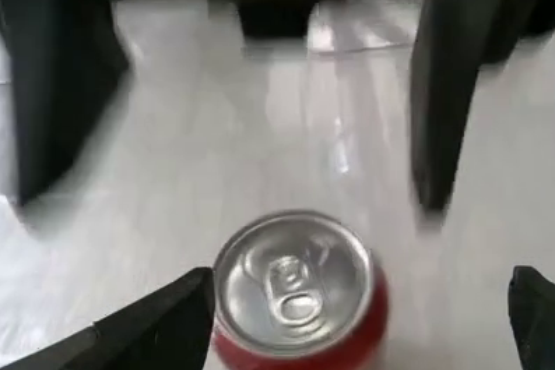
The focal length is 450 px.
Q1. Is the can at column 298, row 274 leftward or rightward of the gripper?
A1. Left, as far as I can tell.

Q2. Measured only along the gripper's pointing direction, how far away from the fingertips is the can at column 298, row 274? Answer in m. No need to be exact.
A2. Approximately 0.04 m.

